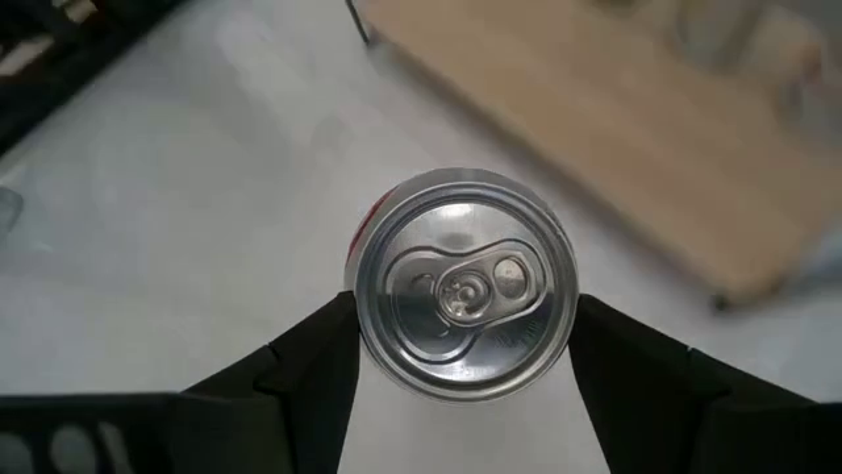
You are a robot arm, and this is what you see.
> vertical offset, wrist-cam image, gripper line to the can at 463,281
up by 0.9 centimeters
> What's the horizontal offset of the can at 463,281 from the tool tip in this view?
left by 0.1 centimeters
